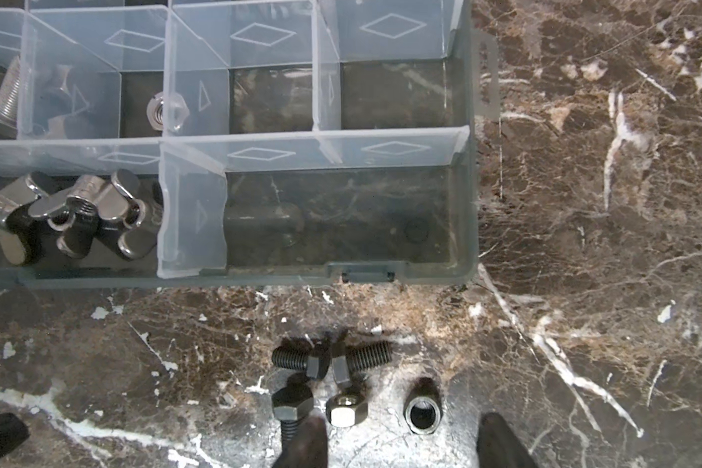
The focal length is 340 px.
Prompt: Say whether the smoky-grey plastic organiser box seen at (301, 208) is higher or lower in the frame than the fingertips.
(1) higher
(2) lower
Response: 1

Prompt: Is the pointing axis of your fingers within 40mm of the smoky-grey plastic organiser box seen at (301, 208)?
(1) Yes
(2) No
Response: 2

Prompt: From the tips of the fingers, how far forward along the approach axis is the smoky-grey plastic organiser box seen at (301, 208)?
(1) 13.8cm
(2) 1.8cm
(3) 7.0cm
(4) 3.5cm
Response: 1

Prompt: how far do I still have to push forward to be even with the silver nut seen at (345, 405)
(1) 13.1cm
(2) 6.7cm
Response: 2

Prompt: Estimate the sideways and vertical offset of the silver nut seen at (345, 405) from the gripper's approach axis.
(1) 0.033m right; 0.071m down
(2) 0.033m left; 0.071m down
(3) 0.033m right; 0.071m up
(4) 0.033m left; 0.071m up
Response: 2

